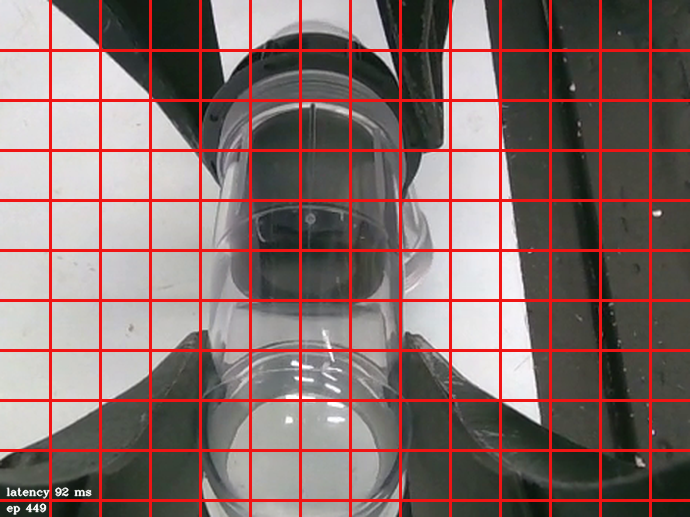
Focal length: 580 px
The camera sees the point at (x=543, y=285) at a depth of 32 centimeters.
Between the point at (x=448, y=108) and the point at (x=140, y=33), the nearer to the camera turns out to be the point at (x=140, y=33).
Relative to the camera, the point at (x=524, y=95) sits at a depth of 36 centimeters.
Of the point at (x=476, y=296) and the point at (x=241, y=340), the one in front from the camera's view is the point at (x=241, y=340).
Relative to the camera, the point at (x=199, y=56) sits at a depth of 18 centimeters.
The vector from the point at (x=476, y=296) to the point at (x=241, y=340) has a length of 22 centimeters.
